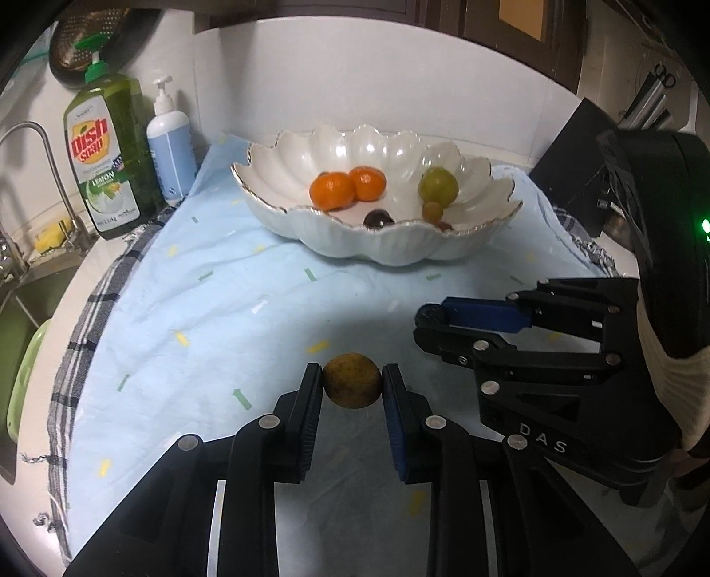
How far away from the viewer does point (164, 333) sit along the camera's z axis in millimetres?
169

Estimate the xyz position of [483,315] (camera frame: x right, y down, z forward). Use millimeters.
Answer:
(77, 8, 146)

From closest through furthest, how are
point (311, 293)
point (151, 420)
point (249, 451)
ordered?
point (249, 451) → point (151, 420) → point (311, 293)

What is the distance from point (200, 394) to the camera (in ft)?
0.470

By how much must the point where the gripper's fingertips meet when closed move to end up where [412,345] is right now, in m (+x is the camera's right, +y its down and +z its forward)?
(0.041, -0.006, 0.049)

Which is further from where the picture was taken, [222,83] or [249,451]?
[222,83]

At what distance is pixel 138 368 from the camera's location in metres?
0.147

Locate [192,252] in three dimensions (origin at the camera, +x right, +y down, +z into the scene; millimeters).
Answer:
(-155, -48, 231)

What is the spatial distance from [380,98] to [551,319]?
14.71 inches

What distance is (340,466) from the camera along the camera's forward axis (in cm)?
12.5

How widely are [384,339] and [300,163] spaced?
25.8 centimetres

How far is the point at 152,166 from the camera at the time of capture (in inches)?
10.05

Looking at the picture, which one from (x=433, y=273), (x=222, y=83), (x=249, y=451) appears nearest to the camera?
(x=249, y=451)

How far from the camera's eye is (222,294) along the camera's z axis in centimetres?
19.7

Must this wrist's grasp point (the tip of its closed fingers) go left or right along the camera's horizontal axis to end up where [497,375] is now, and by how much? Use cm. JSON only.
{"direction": "right", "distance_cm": 6.0}

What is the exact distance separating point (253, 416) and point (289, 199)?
228 mm

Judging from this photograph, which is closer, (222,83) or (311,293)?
(311,293)

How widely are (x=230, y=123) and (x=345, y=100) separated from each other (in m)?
0.168

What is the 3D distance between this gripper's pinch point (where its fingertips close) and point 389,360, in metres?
0.047

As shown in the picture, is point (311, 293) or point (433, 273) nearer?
point (311, 293)

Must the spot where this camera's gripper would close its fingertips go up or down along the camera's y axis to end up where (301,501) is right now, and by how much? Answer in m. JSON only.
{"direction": "down", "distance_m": 0.067}

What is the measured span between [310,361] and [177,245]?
195 mm

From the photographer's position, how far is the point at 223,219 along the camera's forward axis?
0.273m

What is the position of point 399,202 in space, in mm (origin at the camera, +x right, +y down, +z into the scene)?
(55, -116, 300)

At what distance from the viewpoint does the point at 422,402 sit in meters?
0.092

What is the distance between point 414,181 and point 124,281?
1.182 feet

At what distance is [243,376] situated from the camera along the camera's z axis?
15.6 cm
